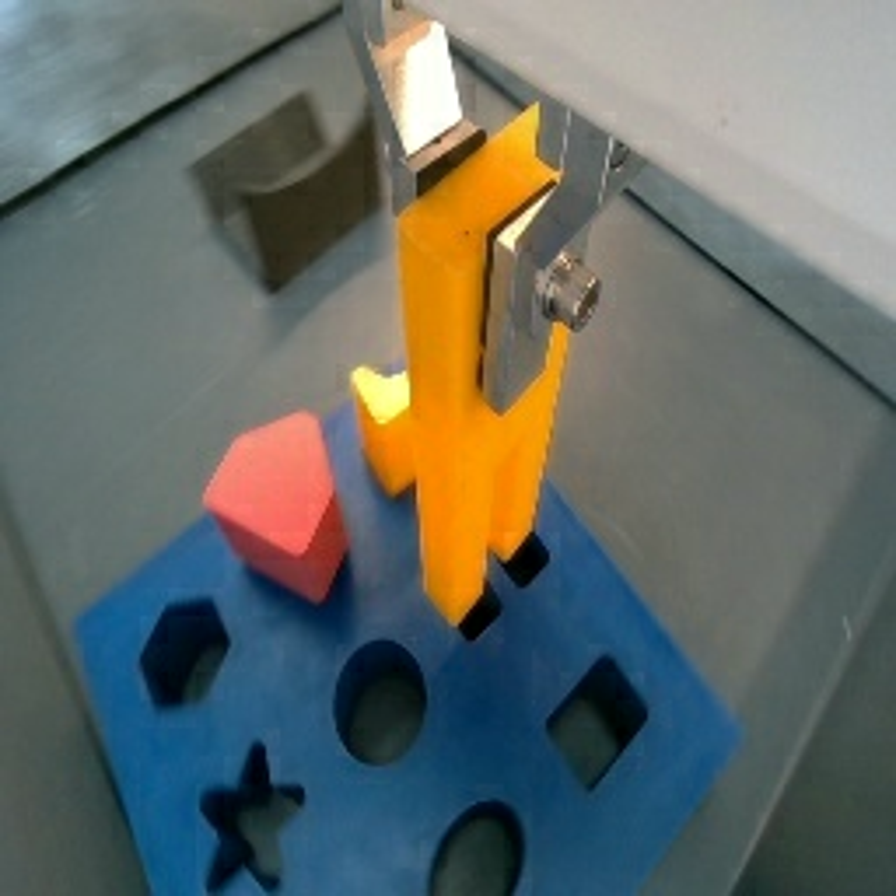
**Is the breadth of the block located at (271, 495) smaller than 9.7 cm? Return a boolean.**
true

